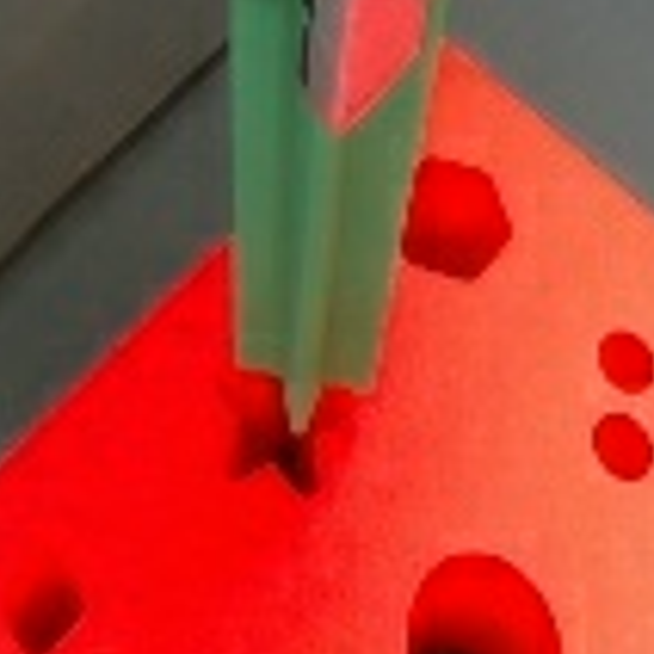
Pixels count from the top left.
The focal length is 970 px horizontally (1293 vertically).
Work out how far the spot at x=607, y=613 is from the camera's viewpoint. Reply in plain English.
Answer:
The spot at x=607, y=613 sits about 9.5 inches away.
Work out how far the spot at x=188, y=650 is from the camera's viewpoint. Reply in plain English.
Answer:
The spot at x=188, y=650 sits about 9.1 inches away.
Work out how far the spot at x=422, y=589 is from the camera's viewpoint. Reply in plain English.
Answer:
The spot at x=422, y=589 sits about 9.7 inches away.
Work out how far the spot at x=459, y=527 is from the camera's viewpoint. Reply in plain English.
Answer:
The spot at x=459, y=527 sits about 9.8 inches away.
Work out how far the spot at x=225, y=323 is from the camera's viewpoint. Reply in plain English.
Answer:
The spot at x=225, y=323 sits about 10.6 inches away.
Work out how far the spot at x=280, y=33 is from the camera's viewpoint. Reply in plain English.
Answer:
The spot at x=280, y=33 sits about 6.1 inches away.
From this vantage point, how far off is the spot at x=397, y=552? Reply in plain English.
Answer:
Depth: 9.6 inches.
How far off is the spot at x=422, y=589 from the spot at x=607, y=613? Reply in plain English.
Answer:
Close to 1.7 inches.
